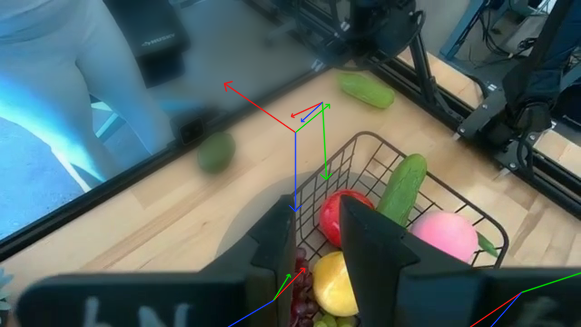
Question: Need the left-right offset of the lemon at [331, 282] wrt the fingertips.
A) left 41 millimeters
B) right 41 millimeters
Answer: B

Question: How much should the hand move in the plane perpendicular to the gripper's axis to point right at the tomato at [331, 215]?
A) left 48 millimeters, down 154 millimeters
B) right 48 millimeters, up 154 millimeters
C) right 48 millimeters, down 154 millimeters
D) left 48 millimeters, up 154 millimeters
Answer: C

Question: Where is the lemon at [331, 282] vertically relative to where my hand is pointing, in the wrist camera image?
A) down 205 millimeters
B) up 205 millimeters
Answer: A

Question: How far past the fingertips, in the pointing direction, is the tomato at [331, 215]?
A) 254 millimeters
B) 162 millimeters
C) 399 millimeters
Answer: A

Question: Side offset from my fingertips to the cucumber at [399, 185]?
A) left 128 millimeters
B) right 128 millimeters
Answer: B

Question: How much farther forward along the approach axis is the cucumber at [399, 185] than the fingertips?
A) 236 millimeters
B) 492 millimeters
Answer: A

